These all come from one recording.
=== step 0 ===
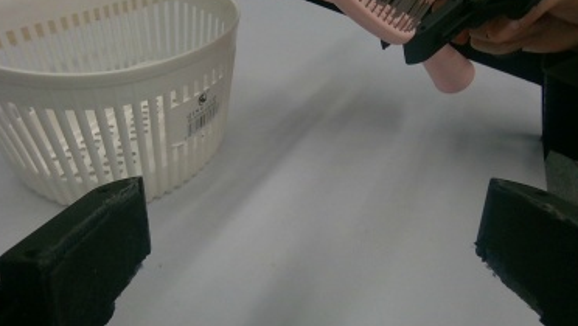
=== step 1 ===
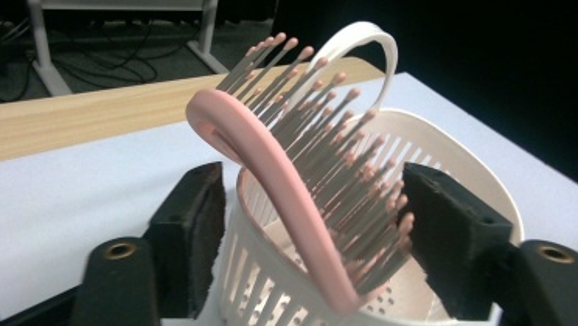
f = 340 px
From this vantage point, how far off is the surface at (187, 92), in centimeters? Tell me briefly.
38.8 cm.
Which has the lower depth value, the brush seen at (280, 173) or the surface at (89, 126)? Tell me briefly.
Going with the brush seen at (280, 173).
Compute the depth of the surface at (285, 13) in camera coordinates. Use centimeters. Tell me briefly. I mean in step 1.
Depth: 155.5 cm.
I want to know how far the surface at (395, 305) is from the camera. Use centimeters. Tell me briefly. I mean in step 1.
Approximately 22.2 cm.
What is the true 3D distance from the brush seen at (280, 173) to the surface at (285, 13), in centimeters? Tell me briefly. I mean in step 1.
Roughly 163.7 cm.
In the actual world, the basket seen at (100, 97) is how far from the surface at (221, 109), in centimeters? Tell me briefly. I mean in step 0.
Best guess: 9.1 cm.
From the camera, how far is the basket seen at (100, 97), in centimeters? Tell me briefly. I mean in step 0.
14.8 cm, roughly.
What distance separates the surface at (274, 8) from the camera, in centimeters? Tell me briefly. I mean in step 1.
About 243.5 cm from the camera.
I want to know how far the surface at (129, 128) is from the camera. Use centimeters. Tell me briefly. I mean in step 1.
31.6 cm, roughly.
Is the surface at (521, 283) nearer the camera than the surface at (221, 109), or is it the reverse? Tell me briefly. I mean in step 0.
That's the surface at (521, 283).
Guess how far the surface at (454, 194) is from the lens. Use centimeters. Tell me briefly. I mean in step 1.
Maybe 8.0 cm.
